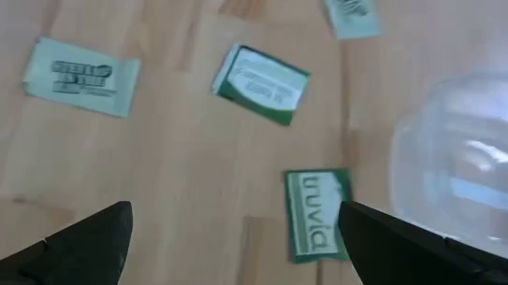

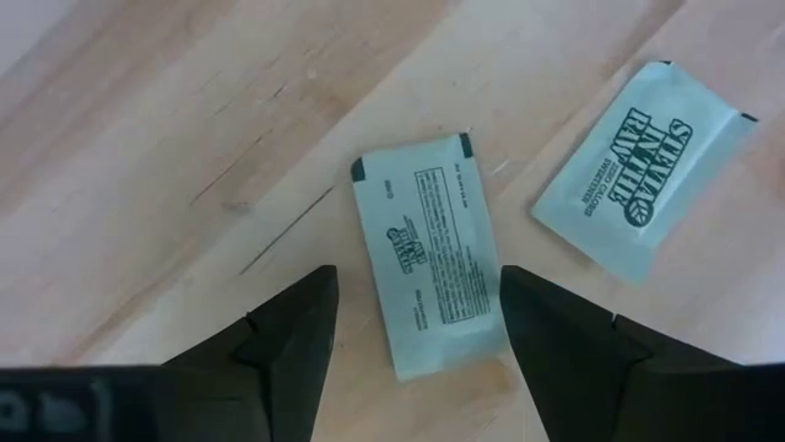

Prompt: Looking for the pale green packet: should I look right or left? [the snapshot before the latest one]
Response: left

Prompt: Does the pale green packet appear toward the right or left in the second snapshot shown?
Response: right

